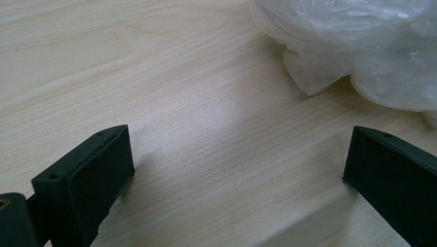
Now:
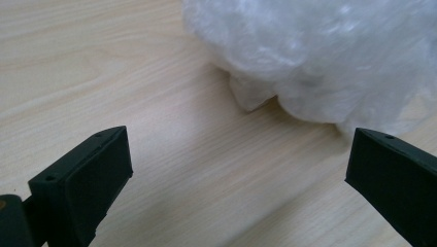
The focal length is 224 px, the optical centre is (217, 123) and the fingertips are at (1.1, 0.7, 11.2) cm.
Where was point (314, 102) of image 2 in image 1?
[413, 80]
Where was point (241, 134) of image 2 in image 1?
[298, 124]
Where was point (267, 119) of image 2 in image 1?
[332, 107]
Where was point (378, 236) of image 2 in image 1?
out of view
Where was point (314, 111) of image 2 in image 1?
[411, 94]
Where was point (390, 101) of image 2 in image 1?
out of view
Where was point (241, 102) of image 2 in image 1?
[300, 83]
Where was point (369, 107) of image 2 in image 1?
out of view
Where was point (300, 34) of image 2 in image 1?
out of view
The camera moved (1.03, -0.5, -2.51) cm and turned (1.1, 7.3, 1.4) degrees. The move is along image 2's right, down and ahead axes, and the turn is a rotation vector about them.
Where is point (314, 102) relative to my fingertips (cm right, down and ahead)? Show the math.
In image 1: (413, 80)
Lens distortion: small
Without the rotation = (413, 80) rotated by (-1.1, -7.3, -1.4) degrees = (366, 84)
Parallax in x = 366 - 314 = 52 px
Pixels from centre = 366 - 217 = 149 px
Depth = (focal length * move right - pixels from centre * move ahead) / parallax = (224 * 1.03 - 149 * (-2.51)) / 52 = (230.72 - (-373.99)) / 52 = 604.71 / 52 = 11.6 cm
Right of the camera = (x - centre x) * depth / focal length = (314 - 217) * 11.6 / 224 = 5.0 cm
Down from the camera = (y - centre y) * depth / focal length = (102 - 123) * 11.6 / 224 = -1.1 cm
Offset = (right, down, depth) - fingertips = (5.0, -1.1, 11.6) - (1.1, 0.7, 11.2) = (3.9, -1.8, 0.4) cm
Would closing now pinch that exact spot? maybe
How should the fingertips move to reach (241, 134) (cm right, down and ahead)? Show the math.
In image 1: (298, 124)
Lens distortion: small
Without the rotation = (298, 124) rotated by (-1.1, -7.3, -1.4) degrees = (267, 127)
Parallax in x = 267 - 241 = 26 px
Pixels from centre = 267 - 217 = 50 px
Depth = (focal length * move right - pixels from centre * move ahead) / parallax = (224 * 1.03 - 50 * (-2.51)) / 26 = (230.72 - (-125.5)) / 26 = 356.22 / 26 = 13.7 cm
Right of the camera = (x - centre x) * depth / focal length = (241 - 217) * 13.7 / 224 = 1.5 cm
Down from the camera = (y - centre y) * depth / focal length = (134 - 123) * 13.7 / 224 = 0.7 cm
Offset = (right, down, depth) - fingertips = (1.5, 0.7, 13.7) - (1.1, 0.7, 11.2) = (0.4, 0.0, 2.5) cm
Would closing now pinch that exact spot? no
